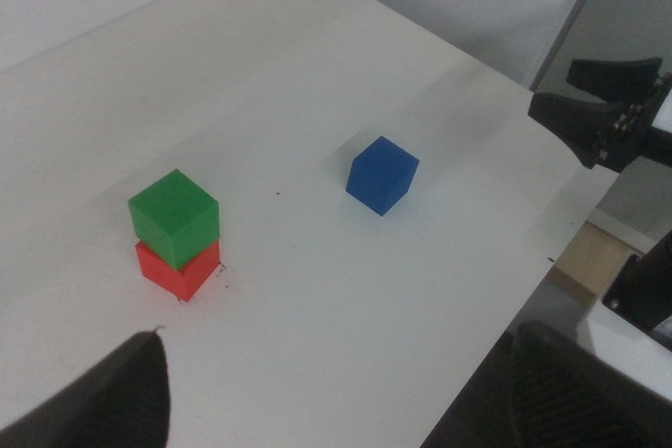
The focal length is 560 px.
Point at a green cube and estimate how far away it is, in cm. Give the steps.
Location: (174, 209)
Edges: (151, 186), (201, 250)
Size in the image = sqrt((201 - 151)^2 + (250 - 186)^2) = 81 px
Physical size: about 6.6 cm
Distance = focal length * physical size / size in the image = 560 * 6.6 / 81 = 45.6 cm
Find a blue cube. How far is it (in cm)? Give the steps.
Location: (385, 166)
Edges: (362, 201), (399, 148)
Size in the image = sqrt((399 - 362)^2 + (201 - 148)^2) = 65 px
Physical size: about 6.7 cm
Distance = focal length * physical size / size in the image = 560 * 6.7 / 65 = 57.7 cm
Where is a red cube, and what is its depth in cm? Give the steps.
Location: (183, 280)
Edges: (141, 271), (214, 269)
Size in the image = sqrt((214 - 141)^2 + (271 - 269)^2) = 73 px
Physical size: about 6.3 cm
Distance = focal length * physical size / size in the image = 560 * 6.3 / 73 = 48.3 cm
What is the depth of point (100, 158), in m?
0.604
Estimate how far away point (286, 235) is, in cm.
56.7
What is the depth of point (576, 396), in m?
0.091
